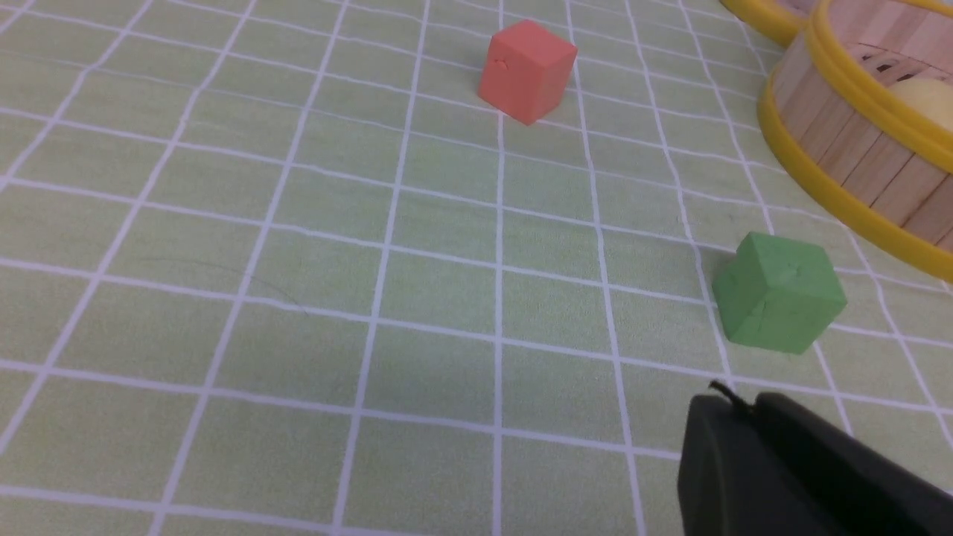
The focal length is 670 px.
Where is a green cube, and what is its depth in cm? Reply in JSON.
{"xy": [779, 292], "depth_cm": 26.5}
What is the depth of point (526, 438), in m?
0.232
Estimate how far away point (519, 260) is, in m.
0.289
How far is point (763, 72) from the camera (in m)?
0.472
